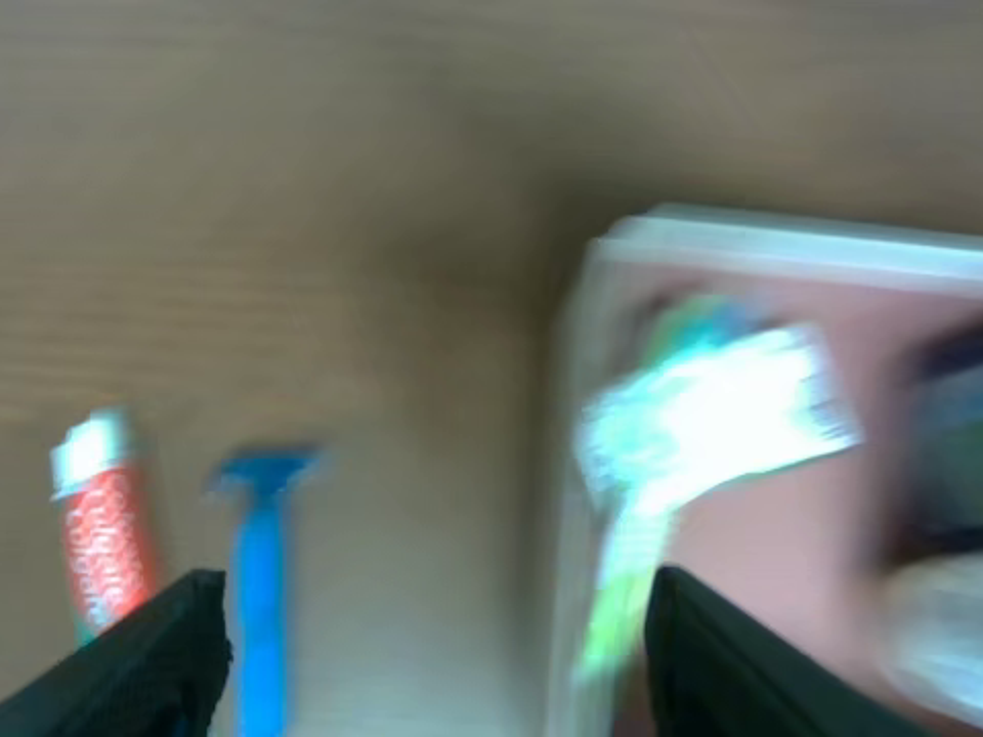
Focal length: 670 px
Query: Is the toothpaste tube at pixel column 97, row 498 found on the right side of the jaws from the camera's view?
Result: No.
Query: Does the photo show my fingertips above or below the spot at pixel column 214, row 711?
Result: Above.
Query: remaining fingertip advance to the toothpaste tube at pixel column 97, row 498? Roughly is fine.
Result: 15cm.
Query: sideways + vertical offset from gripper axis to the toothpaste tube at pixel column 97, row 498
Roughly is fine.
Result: Left 13cm, down 9cm.
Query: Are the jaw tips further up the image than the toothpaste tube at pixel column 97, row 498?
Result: No.
